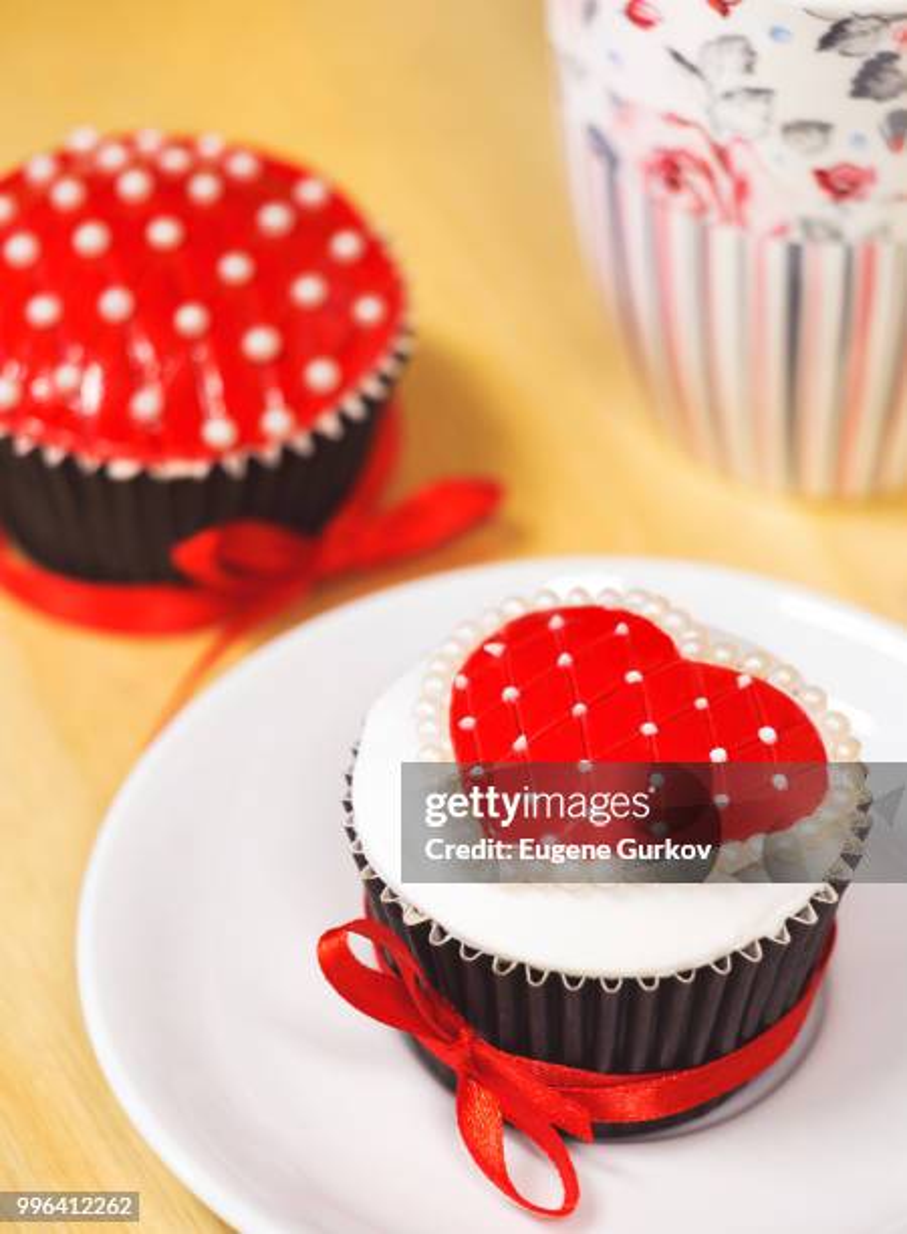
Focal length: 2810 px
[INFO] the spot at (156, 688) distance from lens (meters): 0.471
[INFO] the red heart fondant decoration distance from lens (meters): 0.371
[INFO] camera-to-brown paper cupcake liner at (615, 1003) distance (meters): 0.367
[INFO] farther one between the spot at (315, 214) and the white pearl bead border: spot at (315, 214)
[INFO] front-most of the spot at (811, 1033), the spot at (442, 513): spot at (811, 1033)
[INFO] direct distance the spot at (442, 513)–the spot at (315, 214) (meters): 0.056
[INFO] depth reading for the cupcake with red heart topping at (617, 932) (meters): 0.360
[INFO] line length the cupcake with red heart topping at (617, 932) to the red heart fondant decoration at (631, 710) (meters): 0.030
